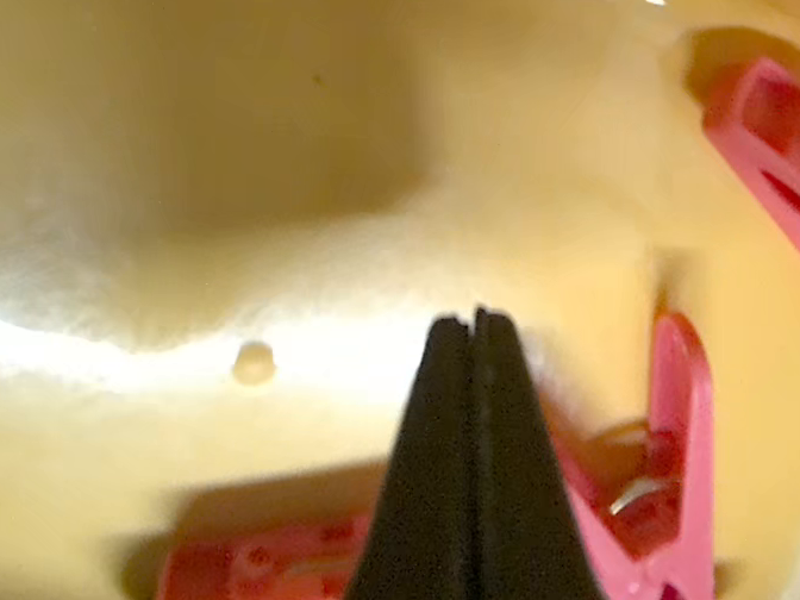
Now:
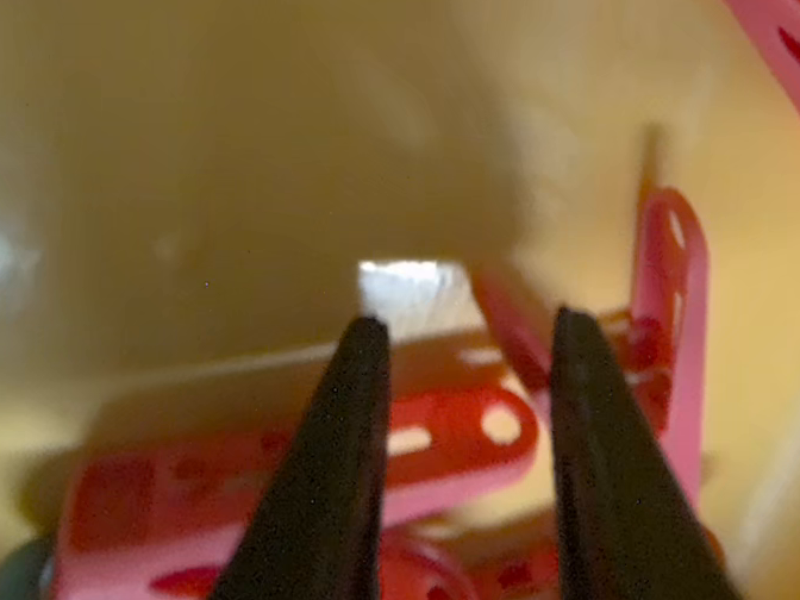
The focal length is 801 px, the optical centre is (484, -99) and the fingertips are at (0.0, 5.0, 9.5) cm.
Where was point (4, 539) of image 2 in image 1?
out of view
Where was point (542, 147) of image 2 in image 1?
[561, 272]
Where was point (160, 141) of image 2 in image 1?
[232, 266]
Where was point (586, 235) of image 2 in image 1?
[605, 352]
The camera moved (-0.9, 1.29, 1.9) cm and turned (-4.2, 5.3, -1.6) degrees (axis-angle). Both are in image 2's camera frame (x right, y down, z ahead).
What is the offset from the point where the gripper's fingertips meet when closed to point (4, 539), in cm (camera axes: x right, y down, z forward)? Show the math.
In image 1: out of view, so can't triangulate
Depth ≈ 9.1 cm
Right of the camera ≈ -5.5 cm
Down from the camera ≈ 6.8 cm
From the fingertips = (right, down, depth) − fingertips = (-5.5, 6.8, 9.1) − (0.0, 5.0, 9.5) = (-5.5, 1.8, -0.4) cm
Between the fingers? no
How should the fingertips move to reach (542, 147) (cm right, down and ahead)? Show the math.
In image 1: (561, 272)
Lens distortion: small
Without the rotation = (561, 272) rotated by (4.2, -5.3, 1.6) degrees = (476, 203)
Shift in x = 476 − 542 = -66 px
Pixels from centre = 476 − 484 = -8 px
Depth = (focal length × move right − pixels from centre × move ahead) / shift = (801 × (-0.9) − (-8) × 1.9) / (-66) = (-720.9 − (-15.2)) / (-66) = -705.7 / (-66) = 10.7 cm
Right of the camera ≈ 0.8 cm
Down from the camera ≈ 3.1 cm
From the fingertips = (right, down, depth) − fingertips = (0.8, 3.1, 10.7) − (0.0, 5.0, 9.5) = (0.8, -1.9, 1.2) cm
Between the fingers? no
